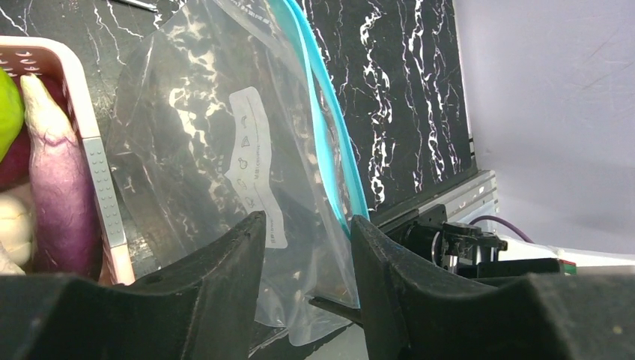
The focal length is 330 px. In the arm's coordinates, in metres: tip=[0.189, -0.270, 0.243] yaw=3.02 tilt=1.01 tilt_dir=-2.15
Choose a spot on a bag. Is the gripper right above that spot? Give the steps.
Bag: at (190, 136)
Spot straight below the gripper: (181, 197)
Offset right in the image ≈ 0.008 m
Offset up in the image ≈ 0.063 m
Image right, in the arm's axes = (cos(yaw), sin(yaw)) = (cos(3.02), sin(3.02)) = (-0.993, 0.121)
Image up, in the arm's axes = (-sin(yaw), cos(yaw)) = (-0.121, -0.993)
Move = offset right × image right + offset up × image up = 0.008 × (-0.993, 0.121) + 0.063 × (-0.121, -0.993) = (-0.016, -0.062) m
Goal = tip + move = (0.189, -0.270) + (-0.016, -0.062) = (0.173, -0.332) m
Distance to move = √((-0.016)² + (-0.062)²) = 0.064 m
Lined up (within 0.02 m)? 0.064 ≥ 0.02, so no
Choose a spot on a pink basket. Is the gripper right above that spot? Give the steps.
Pink basket: at (36, 55)
Spot straight below the gripper: (181, 197)
Offset right in the image ≈ -0.110 m
Offset up in the image ≈ 0.099 m
Image right, in the arm's axes = (cos(yaw), sin(yaw)) = (cos(3.02), sin(3.02)) = (-0.993, 0.121)
Image up, in the arm's axes = (-sin(yaw), cos(yaw)) = (-0.121, -0.993)
Move = offset right × image right + offset up × image up = -0.110 × (-0.993, 0.121) + 0.099 × (-0.121, -0.993) = (0.097, -0.112) m
Goal = tip + move = (0.189, -0.270) + (0.097, -0.112) = (0.286, -0.382) m
Distance to move = √(0.097² + (-0.112)²) = 0.148 m
Lined up (within 0.02 m)? 0.148 ≥ 0.02, so no
